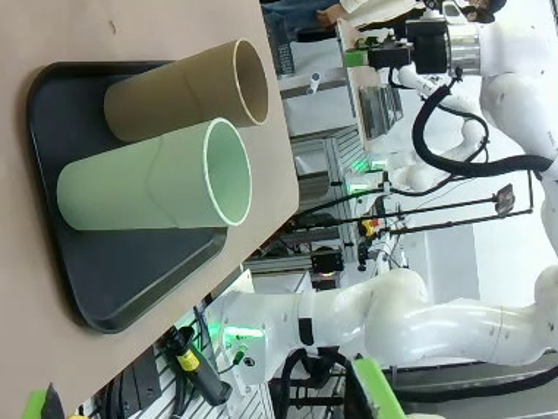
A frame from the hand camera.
Q: How wide is the cups where the fingers would close on it? Roughly is fine.
A: About 7 cm
Q: Checking: how far is the cups from my camera right now? Roughly is fine.
A: About 40 cm
Q: How long is the cups at its longest point? Roughly is fine.
A: About 17 cm
